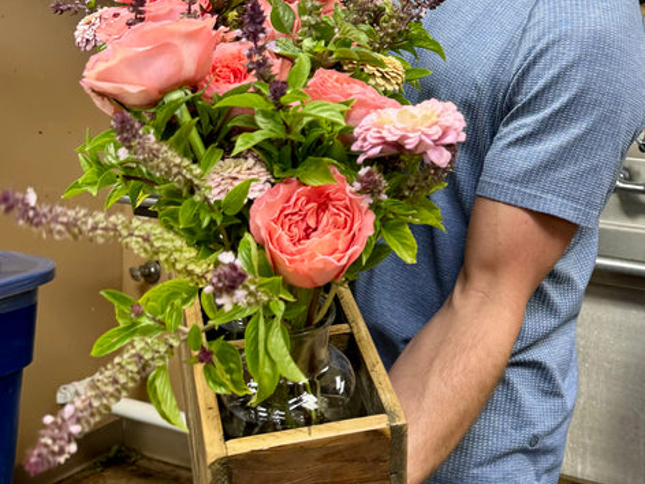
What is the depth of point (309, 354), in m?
0.850
